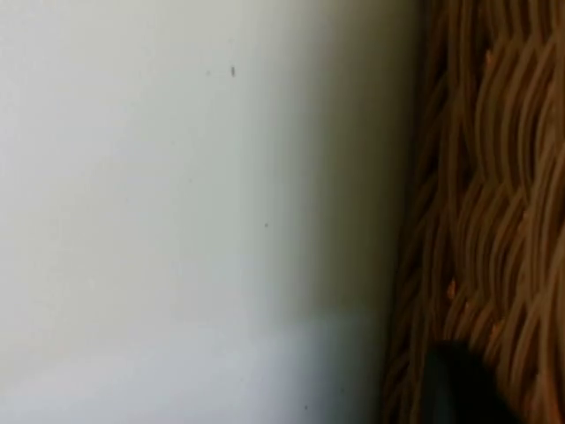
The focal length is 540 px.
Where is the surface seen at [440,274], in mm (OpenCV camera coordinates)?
(33, 11, 116)

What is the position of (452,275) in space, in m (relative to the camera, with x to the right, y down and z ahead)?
(0.035, 0.011, 0.114)

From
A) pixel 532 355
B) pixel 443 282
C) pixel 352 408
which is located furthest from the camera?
pixel 352 408

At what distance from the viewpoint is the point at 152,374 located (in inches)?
4.56

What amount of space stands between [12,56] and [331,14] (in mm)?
66

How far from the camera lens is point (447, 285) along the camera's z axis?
0.376ft

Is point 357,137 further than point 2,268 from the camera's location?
Yes

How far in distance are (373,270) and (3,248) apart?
8.6 centimetres

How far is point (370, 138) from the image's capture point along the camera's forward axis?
13.1cm

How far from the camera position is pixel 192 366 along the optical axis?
0.12m

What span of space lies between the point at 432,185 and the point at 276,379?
0.06m

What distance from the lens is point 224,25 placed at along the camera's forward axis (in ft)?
0.35

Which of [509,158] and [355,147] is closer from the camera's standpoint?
[509,158]

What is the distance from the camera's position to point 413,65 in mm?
133

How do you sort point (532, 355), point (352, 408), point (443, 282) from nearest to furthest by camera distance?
1. point (532, 355)
2. point (443, 282)
3. point (352, 408)

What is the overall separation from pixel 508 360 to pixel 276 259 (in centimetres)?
5.5

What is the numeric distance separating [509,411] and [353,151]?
68 millimetres

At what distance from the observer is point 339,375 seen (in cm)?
14.8

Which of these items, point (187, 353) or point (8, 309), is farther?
point (187, 353)

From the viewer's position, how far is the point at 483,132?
0.343ft

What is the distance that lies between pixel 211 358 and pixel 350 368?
0.04 meters

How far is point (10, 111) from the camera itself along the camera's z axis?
91 millimetres

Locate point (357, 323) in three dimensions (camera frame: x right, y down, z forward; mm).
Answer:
(19, 27, 144)
